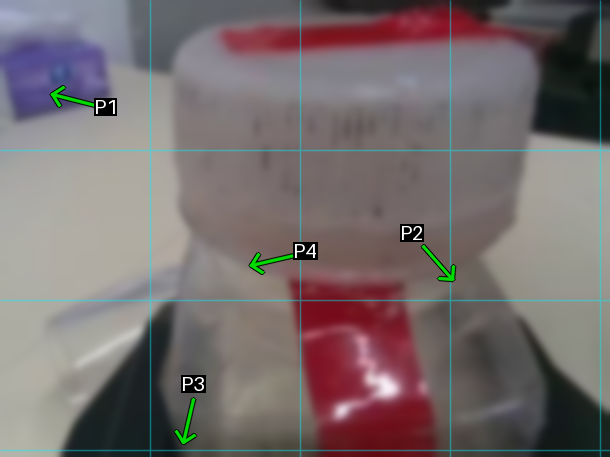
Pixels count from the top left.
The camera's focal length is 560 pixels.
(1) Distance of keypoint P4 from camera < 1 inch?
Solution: no
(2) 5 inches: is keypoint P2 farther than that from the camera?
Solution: no
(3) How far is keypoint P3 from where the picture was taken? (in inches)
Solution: approximately 2.3 inches
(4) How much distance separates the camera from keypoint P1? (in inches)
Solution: approximately 27.5 inches
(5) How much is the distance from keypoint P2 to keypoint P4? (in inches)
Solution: approximately 0.9 inches
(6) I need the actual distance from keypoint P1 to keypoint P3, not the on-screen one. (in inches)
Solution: approximately 29.1 inches
